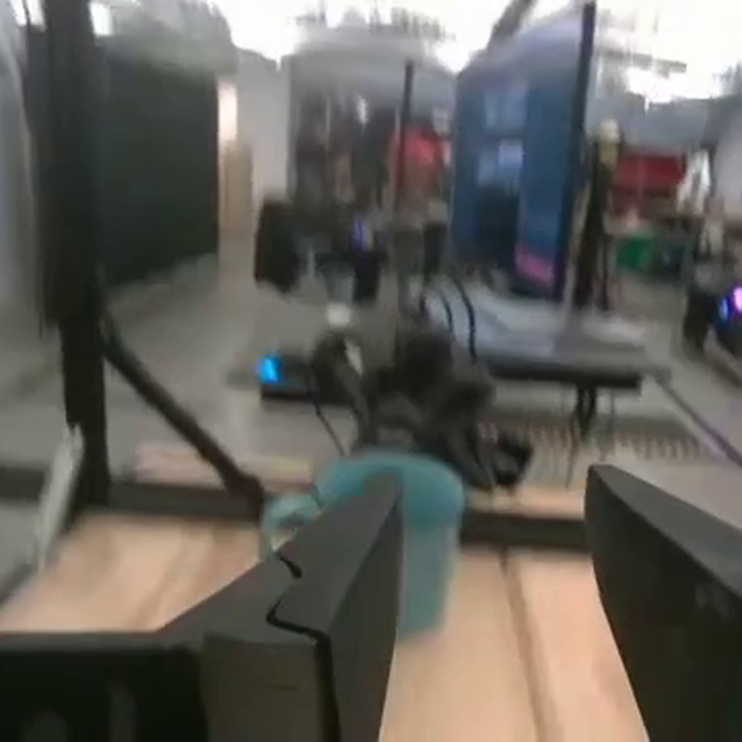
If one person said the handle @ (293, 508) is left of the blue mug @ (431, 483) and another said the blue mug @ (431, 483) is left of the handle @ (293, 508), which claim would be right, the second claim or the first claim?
the first claim

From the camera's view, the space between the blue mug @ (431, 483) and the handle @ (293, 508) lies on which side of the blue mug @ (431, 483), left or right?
left

